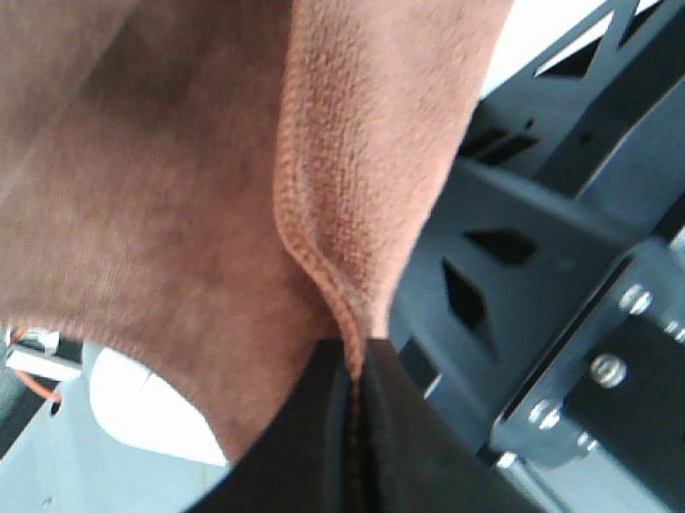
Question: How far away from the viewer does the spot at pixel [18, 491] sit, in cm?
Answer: 88.1

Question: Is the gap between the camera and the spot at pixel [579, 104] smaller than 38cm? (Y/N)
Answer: Y

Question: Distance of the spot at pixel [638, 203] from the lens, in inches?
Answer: 11.6

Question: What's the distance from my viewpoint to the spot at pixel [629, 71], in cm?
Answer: 27.3

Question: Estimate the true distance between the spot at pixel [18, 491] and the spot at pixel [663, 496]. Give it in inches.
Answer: 35.3

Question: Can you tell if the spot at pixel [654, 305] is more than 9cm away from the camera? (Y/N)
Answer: Y

